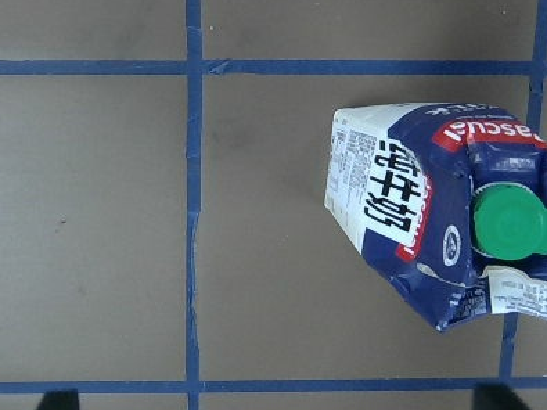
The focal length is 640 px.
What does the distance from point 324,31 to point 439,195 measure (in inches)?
7.18

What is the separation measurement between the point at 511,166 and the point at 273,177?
0.198 metres

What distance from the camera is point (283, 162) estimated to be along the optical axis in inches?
17.72

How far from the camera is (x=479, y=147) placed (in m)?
0.283

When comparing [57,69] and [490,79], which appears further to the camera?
[490,79]

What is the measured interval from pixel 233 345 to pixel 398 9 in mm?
266

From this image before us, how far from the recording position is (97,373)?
1.570ft

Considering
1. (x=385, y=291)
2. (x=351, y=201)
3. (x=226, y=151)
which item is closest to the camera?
(x=351, y=201)

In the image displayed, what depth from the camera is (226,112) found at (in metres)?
0.437

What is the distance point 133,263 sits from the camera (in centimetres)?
45.9

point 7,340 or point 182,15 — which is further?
point 7,340

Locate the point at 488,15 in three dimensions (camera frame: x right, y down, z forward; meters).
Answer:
(0.144, -0.127, 0.437)

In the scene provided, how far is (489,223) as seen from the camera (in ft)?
0.894

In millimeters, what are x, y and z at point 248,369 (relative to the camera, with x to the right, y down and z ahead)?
(-19, 122, 489)

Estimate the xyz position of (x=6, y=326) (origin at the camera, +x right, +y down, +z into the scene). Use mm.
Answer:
(-195, 89, 462)

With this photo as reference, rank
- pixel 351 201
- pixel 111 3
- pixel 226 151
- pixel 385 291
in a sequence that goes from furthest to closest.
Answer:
pixel 385 291 → pixel 226 151 → pixel 111 3 → pixel 351 201

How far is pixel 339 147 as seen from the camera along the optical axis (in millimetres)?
421

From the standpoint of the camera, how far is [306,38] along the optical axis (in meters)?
0.429

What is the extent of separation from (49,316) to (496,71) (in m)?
0.359

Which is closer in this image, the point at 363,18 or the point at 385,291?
the point at 363,18

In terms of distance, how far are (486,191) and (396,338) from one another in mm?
243

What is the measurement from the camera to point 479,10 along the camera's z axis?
43.6cm

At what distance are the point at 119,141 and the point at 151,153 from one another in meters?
0.023
